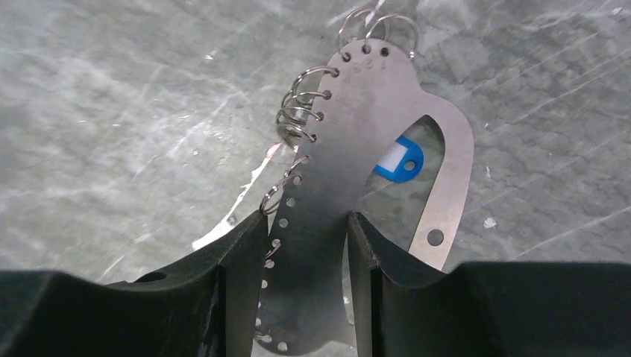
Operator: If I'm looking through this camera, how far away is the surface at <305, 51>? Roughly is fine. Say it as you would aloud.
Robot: One hundred forty-eight millimetres
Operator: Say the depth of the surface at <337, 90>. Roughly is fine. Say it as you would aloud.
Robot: One hundred forty-seven millimetres
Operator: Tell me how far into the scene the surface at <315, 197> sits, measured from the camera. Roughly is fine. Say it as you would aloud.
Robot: One hundred fifty millimetres
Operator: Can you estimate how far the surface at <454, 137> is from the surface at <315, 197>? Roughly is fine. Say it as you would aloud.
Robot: Seventy-four millimetres
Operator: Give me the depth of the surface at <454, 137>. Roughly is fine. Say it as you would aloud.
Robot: One hundred fifty-six millimetres
